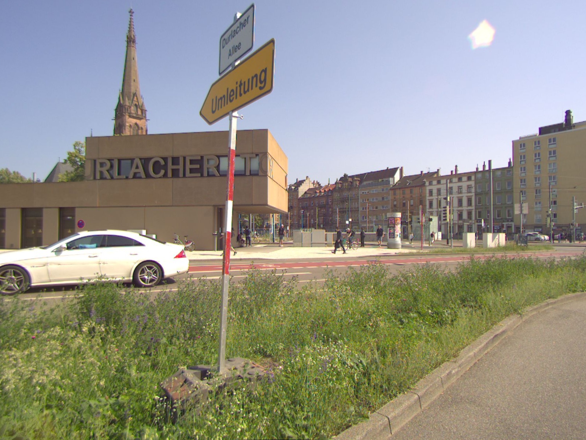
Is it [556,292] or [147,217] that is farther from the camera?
[147,217]

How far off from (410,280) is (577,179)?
300ft

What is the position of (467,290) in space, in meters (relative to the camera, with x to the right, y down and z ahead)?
(3.07, 1.20, 6.46)

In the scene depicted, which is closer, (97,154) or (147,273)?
(147,273)

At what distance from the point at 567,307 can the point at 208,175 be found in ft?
66.0

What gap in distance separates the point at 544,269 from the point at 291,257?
35.2ft

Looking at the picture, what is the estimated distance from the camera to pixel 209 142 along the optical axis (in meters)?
23.4

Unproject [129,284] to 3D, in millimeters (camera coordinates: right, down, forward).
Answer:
(-4127, 1563, 8938)

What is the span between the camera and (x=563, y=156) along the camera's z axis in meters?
80.6

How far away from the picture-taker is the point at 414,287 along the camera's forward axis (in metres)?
7.04

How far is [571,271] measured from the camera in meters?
8.91

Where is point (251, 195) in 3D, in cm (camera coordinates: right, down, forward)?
(-266, -149, 2292)

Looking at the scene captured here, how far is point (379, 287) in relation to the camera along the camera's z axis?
7.46 metres

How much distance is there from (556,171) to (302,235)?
76980mm

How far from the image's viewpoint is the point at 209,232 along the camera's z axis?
23.2 m

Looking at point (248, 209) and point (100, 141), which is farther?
point (248, 209)

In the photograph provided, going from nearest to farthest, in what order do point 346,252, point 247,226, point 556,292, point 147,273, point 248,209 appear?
point 556,292
point 147,273
point 346,252
point 248,209
point 247,226

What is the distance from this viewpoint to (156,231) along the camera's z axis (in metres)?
23.7

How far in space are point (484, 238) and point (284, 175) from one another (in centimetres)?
1631

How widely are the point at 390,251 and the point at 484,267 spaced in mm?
14991

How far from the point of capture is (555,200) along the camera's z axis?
3211 inches

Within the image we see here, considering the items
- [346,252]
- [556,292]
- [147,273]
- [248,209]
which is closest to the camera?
[556,292]

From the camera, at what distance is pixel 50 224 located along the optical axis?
80.9ft
